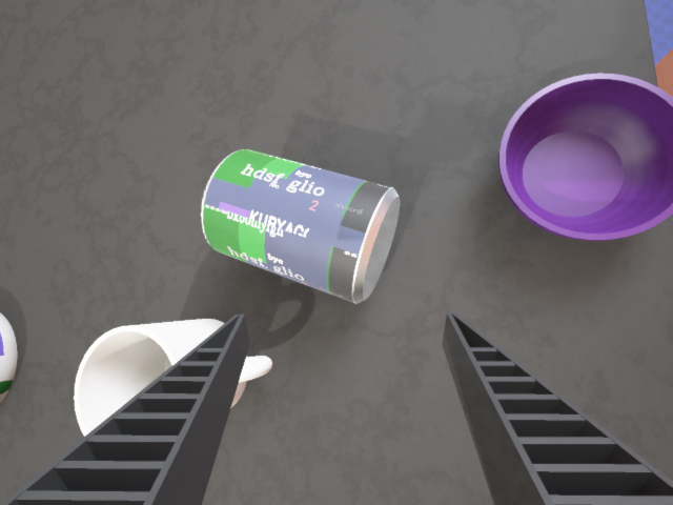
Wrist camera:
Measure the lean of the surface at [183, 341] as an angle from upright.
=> About 0 deg
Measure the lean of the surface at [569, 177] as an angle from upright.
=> About 90 deg
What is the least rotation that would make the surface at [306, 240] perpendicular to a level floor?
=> About 71 deg
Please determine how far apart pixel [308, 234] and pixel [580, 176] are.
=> About 17.9 centimetres
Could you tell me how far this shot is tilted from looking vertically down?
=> About 16 deg
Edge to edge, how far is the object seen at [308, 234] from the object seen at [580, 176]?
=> About 6.1 centimetres
